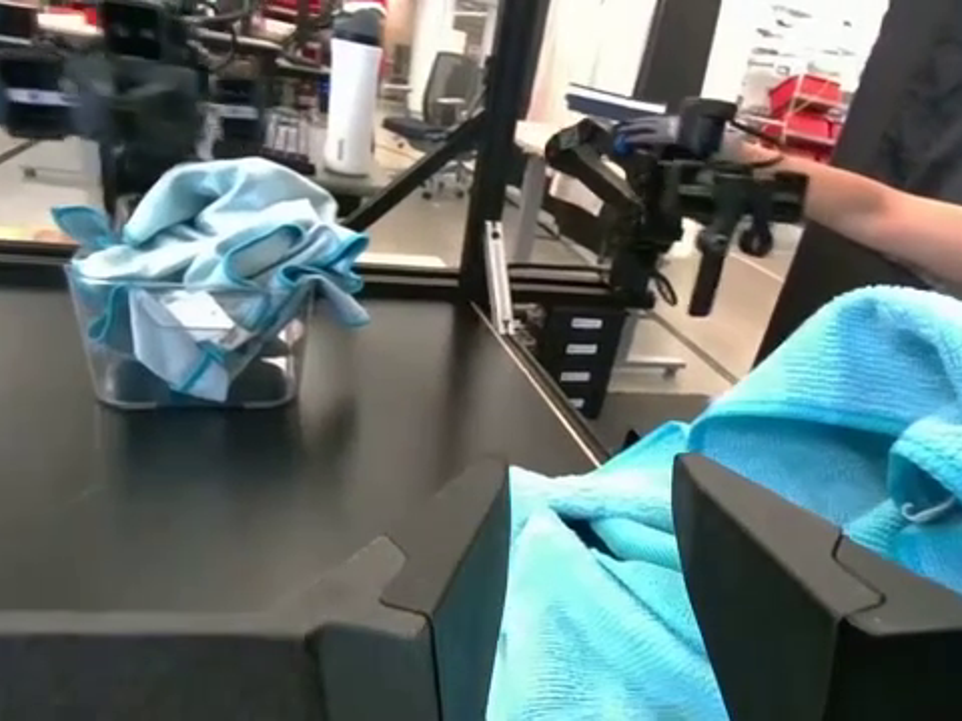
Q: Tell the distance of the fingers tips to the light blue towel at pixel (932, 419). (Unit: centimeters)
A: 8.0 centimeters
